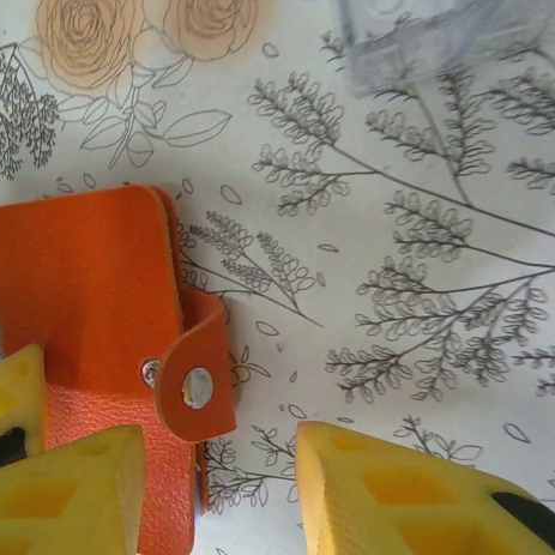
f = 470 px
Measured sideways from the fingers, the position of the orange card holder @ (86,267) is 3.7 centimetres to the left.
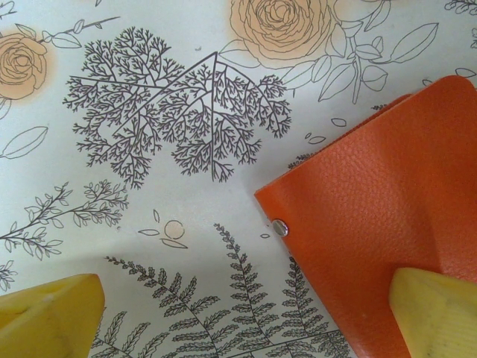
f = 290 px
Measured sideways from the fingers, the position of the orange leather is 4.3 centimetres to the right.
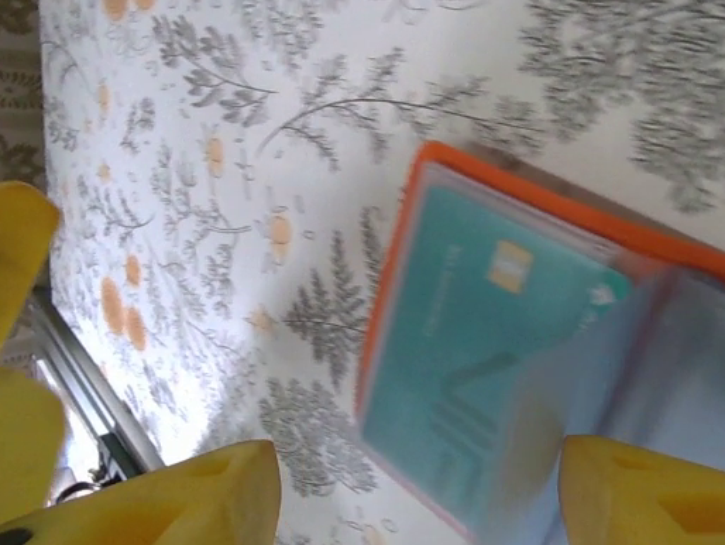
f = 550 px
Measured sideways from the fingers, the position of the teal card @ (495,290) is 1.9 centimetres to the right.
